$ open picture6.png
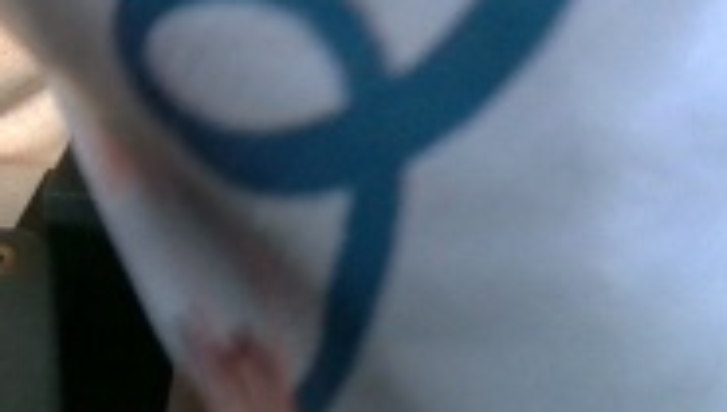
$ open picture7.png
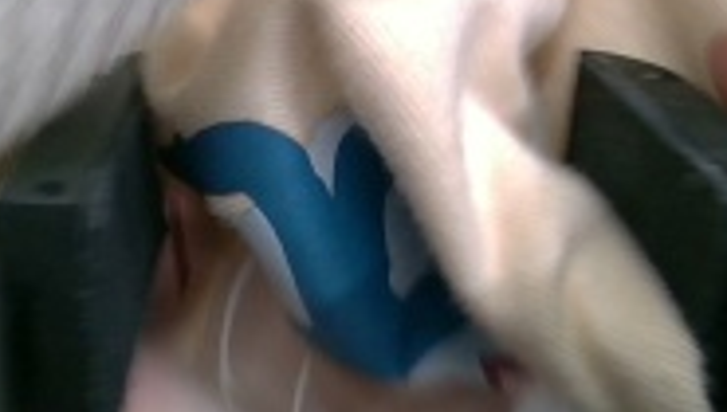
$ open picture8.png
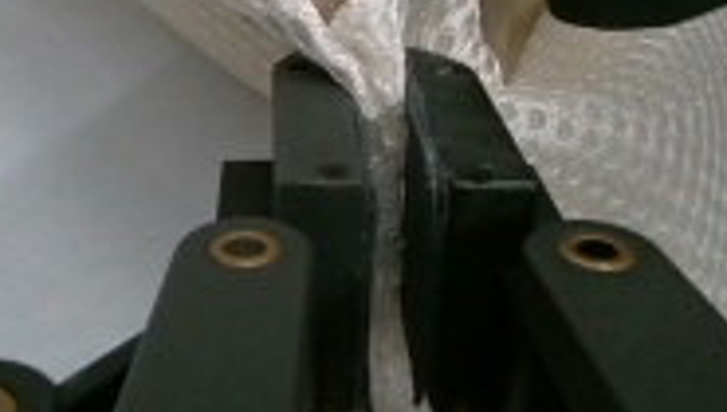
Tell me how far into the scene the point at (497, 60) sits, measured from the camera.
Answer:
5.3 inches
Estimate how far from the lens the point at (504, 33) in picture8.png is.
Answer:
5.4 inches
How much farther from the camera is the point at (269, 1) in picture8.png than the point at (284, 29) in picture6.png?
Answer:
1.6 inches
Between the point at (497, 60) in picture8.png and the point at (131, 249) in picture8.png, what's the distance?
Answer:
2.5 inches
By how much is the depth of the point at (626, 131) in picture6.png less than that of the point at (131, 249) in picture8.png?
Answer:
2.6 inches
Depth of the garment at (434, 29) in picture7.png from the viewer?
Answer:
3.6 inches
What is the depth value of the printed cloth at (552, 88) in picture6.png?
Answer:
2.0 inches
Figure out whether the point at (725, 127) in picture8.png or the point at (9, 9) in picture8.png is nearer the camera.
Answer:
The point at (9, 9) in picture8.png
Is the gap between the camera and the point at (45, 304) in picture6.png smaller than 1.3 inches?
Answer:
No
